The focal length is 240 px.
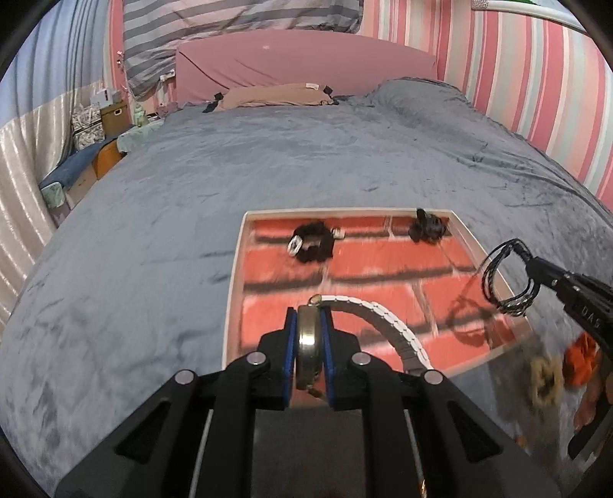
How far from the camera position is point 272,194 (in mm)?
411

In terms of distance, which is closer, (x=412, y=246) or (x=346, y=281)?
(x=346, y=281)

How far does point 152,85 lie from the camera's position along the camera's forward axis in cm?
115.0

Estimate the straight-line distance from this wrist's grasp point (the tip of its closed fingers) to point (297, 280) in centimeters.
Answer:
14.0

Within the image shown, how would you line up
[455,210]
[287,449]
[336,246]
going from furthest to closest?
[455,210] > [336,246] > [287,449]

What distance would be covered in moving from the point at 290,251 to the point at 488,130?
99.0 cm

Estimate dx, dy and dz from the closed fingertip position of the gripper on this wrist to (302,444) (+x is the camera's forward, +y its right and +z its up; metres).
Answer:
(0.013, -0.004, -0.121)

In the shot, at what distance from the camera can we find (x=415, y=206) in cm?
39.9

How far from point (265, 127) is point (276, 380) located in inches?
32.70

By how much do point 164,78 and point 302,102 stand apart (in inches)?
42.74

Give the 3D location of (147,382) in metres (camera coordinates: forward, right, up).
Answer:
(0.164, -0.156, -0.128)

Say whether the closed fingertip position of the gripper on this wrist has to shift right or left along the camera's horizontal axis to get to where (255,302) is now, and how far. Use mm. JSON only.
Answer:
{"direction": "left", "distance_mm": 55}

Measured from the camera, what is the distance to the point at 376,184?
1.477ft

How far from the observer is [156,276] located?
0.864 ft

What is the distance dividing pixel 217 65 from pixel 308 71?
0.633 m

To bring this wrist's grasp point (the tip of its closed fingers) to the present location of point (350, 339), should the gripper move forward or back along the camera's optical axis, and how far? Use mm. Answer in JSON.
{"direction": "back", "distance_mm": 42}

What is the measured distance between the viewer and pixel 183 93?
4.013ft

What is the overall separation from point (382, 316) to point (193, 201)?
15.56 inches

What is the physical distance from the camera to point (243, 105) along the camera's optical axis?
110.0cm

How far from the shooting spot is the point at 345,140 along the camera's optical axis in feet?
2.133

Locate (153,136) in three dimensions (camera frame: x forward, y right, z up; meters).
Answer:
(0.763, -0.655, 0.489)

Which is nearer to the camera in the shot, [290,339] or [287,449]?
[290,339]

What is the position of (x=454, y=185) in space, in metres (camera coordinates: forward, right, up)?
(0.491, 0.368, 0.164)

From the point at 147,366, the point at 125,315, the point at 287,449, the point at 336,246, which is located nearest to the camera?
the point at 287,449

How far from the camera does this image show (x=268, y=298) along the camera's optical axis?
0.251m

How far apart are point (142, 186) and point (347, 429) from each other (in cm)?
59.1

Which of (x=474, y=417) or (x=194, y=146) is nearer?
(x=474, y=417)
